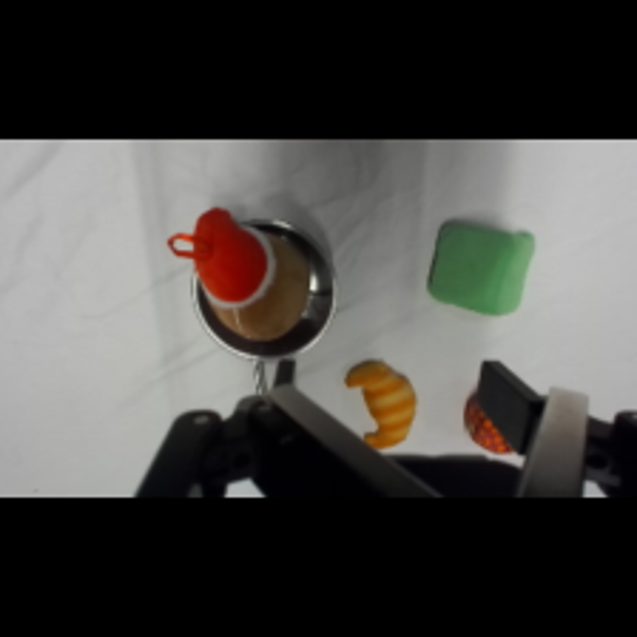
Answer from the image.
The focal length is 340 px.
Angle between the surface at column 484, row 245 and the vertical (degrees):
58
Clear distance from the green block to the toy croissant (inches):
3.5
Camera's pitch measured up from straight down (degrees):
15
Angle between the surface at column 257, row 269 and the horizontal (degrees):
33
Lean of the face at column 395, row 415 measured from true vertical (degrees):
86
